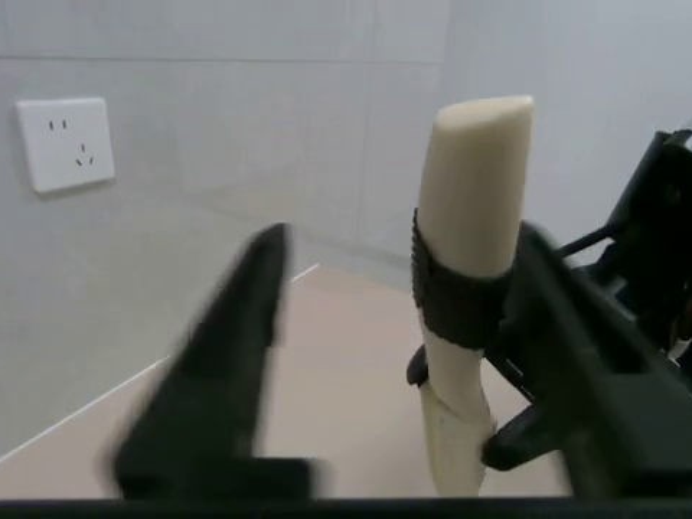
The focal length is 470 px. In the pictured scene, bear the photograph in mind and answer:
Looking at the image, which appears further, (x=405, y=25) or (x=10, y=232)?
(x=405, y=25)

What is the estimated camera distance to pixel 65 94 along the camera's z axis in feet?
1.609

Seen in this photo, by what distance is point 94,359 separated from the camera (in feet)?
1.977

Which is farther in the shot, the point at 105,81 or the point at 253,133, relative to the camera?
the point at 253,133

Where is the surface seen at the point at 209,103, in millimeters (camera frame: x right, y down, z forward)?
(-191, -219, 670)

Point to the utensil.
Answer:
(480, 159)

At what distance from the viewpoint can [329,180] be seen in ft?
3.324

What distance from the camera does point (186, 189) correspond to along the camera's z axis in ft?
2.210

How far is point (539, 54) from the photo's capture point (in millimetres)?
1052

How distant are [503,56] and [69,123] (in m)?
0.944

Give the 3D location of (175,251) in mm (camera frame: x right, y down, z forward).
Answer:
(-244, -11, 681)

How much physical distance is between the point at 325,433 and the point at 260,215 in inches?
15.97

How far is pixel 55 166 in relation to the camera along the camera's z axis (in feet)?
1.638

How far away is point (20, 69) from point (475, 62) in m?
0.961

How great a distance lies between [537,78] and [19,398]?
1.121 m

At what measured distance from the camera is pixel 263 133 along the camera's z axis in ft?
2.599

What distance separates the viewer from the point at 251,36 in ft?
2.323

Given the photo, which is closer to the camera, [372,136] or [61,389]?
[61,389]
